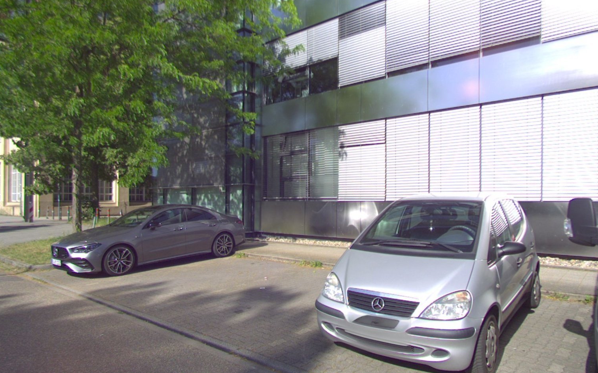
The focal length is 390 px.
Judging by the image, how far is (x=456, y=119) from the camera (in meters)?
9.63

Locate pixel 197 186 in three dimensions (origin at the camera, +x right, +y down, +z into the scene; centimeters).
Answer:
(-397, 2, 1547)

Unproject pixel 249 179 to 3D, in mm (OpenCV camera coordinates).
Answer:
(-1792, -251, 14336)

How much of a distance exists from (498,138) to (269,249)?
6.28 m

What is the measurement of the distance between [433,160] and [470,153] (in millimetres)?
912

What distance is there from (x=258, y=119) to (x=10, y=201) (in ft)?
108

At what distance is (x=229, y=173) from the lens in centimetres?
1468

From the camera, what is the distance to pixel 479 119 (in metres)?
9.34

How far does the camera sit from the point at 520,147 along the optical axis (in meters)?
8.74

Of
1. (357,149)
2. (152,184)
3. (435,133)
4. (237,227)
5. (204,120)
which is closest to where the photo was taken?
(435,133)

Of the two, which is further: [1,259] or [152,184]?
[152,184]

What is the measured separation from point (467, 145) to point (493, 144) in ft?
1.90

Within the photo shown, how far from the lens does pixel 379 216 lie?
15.4 feet

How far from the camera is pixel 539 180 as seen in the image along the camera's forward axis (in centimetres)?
843

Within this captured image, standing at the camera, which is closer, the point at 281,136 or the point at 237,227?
the point at 237,227

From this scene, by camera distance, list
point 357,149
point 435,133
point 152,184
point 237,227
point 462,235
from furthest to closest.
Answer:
point 152,184 > point 357,149 > point 237,227 > point 435,133 > point 462,235

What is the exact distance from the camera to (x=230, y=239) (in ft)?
34.0

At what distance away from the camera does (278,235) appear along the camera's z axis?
13.7 m

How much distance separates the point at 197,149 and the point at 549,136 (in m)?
11.7

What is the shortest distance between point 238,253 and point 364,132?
4846 millimetres

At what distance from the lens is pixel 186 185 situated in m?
16.0

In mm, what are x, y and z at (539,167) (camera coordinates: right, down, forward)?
(5164, -394, 8456)

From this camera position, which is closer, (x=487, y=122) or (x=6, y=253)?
(x=487, y=122)
